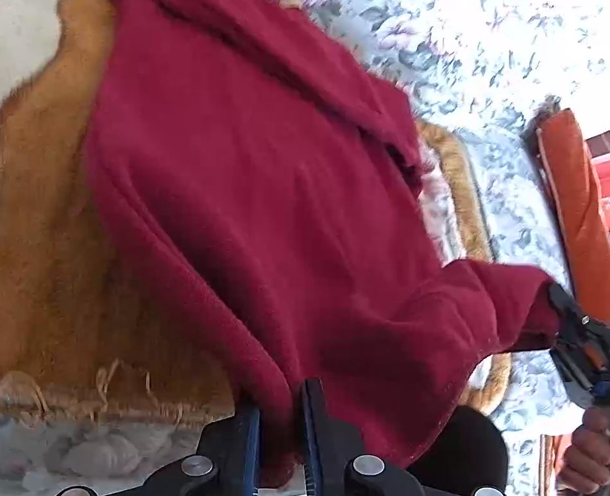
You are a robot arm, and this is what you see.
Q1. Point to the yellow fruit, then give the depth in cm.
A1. Can't see any yellow fruit.

Q2. What is the depth value of the red fleece garment at pixel (258, 187) (cm)? Number only.
A2. 21.3

